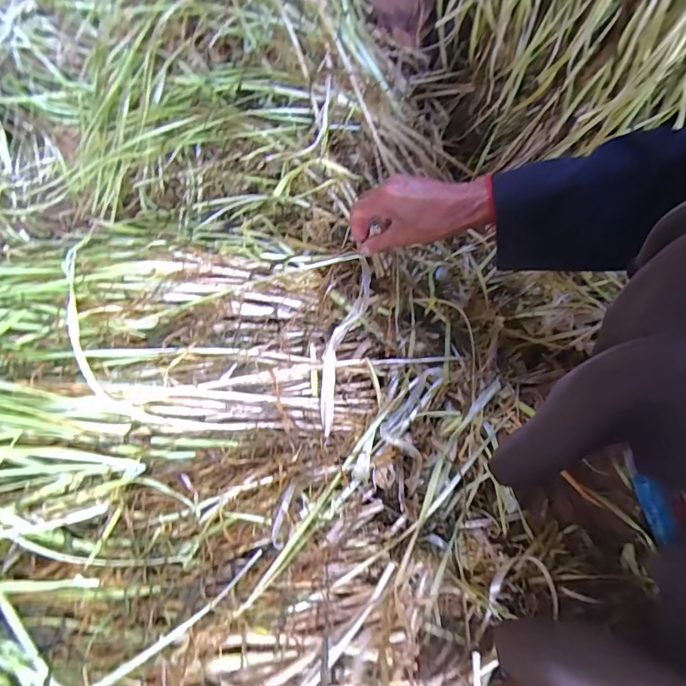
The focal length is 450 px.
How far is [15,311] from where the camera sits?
1.663ft

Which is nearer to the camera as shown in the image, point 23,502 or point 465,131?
point 23,502

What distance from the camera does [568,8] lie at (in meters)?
0.54

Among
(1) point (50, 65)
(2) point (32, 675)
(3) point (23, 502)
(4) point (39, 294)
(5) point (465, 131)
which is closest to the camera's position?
(2) point (32, 675)

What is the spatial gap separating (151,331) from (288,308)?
6.14 inches

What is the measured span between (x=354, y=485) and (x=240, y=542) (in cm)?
12.3

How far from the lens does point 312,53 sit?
0.56 metres

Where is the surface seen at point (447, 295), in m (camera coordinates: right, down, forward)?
(0.134, -0.060, 0.576)

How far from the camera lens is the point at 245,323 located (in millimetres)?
524

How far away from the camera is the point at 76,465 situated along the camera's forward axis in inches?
17.12

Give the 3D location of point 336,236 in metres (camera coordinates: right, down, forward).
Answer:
(-0.008, -0.138, 0.578)

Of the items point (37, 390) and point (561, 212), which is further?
point (37, 390)

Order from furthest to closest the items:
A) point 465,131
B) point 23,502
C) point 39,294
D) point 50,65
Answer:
point 50,65
point 465,131
point 39,294
point 23,502

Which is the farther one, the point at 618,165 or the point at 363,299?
the point at 363,299

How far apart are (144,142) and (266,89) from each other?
183mm

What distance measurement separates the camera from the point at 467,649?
446mm

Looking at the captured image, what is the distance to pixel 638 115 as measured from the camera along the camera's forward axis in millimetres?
597

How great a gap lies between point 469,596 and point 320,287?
14.63 inches

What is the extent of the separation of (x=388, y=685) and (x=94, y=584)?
0.899 feet

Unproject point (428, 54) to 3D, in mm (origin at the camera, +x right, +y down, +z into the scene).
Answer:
(134, -452, 700)

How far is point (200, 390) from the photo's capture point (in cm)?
47.8

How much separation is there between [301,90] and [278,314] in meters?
0.28

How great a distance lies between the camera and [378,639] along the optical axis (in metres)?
0.39
